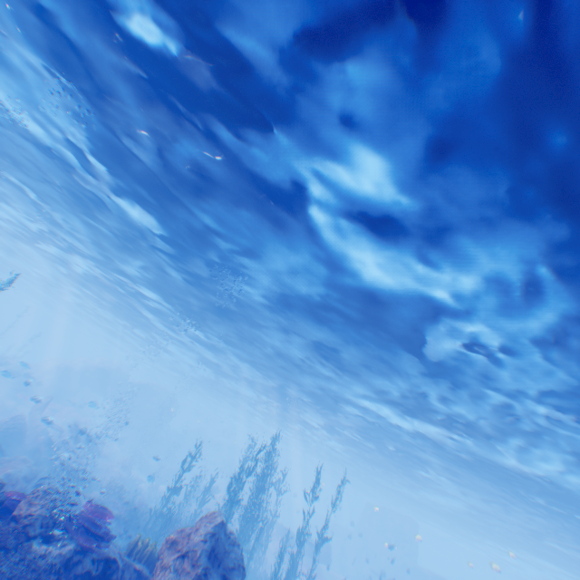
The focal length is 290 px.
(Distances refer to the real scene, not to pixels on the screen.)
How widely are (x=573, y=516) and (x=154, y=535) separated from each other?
2530 cm

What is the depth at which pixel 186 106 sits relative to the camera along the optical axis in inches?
320

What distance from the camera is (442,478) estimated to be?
25125mm

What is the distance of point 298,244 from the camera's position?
10.4 m

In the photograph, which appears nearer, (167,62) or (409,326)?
(167,62)

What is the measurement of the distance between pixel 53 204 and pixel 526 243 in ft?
75.1

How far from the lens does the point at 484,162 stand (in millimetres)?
6000

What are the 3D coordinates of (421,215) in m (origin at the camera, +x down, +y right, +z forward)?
(-1.93, 3.41, 7.49)

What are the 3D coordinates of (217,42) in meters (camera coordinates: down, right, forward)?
(-5.56, -1.62, 6.50)

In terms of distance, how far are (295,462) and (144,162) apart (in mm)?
79649

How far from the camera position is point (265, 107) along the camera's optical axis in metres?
7.16

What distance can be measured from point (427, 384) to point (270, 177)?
39.4 feet

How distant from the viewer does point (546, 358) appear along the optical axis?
9.34 m

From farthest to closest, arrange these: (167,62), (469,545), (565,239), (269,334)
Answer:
(469,545) > (269,334) > (167,62) > (565,239)

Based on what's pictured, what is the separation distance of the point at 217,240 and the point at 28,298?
69.6 meters

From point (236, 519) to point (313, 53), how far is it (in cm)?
3368

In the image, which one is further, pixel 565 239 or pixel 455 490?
pixel 455 490

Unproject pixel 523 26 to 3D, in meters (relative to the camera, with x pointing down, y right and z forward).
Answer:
(-4.02, 3.56, 4.43)

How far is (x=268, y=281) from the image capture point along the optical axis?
13.3 m

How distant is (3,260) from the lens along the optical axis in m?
39.4

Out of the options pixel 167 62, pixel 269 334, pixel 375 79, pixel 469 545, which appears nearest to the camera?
pixel 375 79

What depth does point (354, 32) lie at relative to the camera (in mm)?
5340

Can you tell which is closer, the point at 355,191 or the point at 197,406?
the point at 355,191
